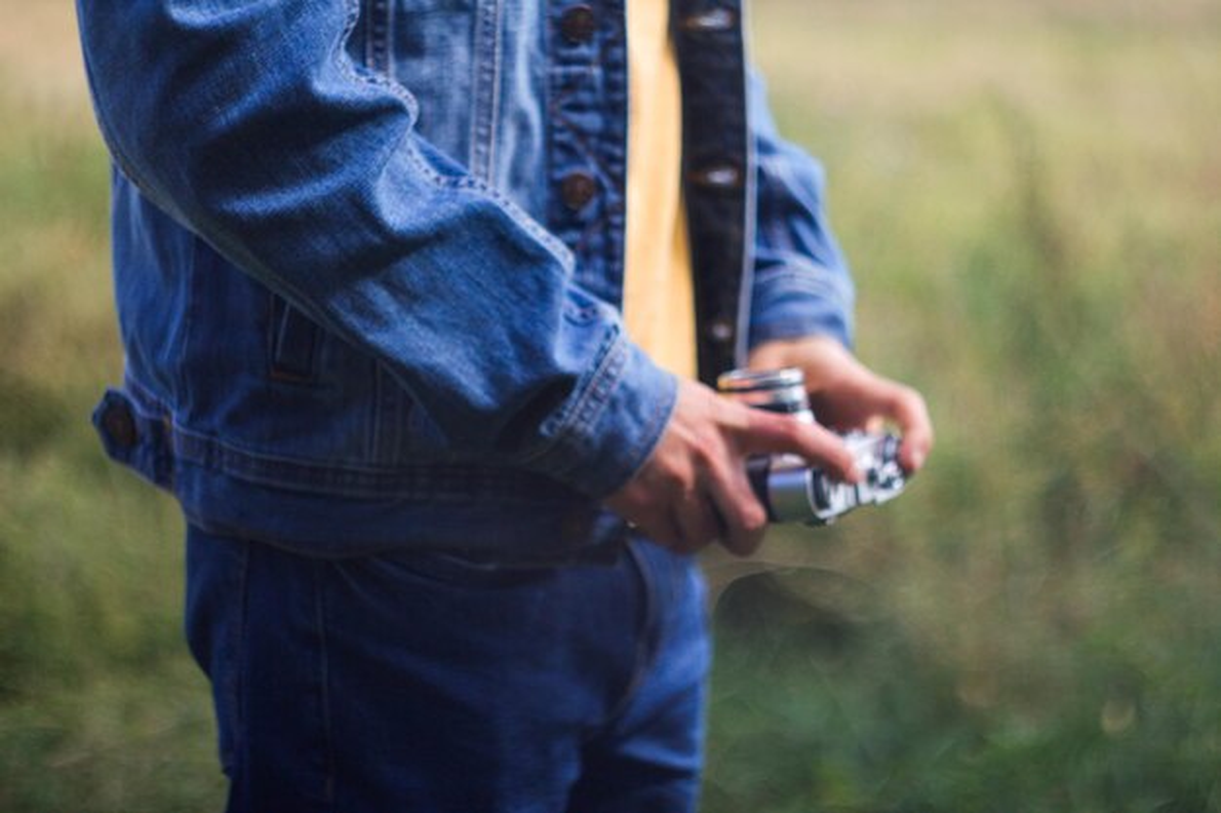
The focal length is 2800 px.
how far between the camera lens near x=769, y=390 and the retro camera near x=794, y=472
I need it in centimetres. 7.7
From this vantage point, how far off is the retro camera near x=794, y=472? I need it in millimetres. 1783
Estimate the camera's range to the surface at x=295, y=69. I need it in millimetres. 1602
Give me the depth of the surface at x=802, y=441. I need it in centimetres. 177.6
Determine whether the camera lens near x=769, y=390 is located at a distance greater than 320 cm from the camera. no
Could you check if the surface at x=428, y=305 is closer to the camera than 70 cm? no
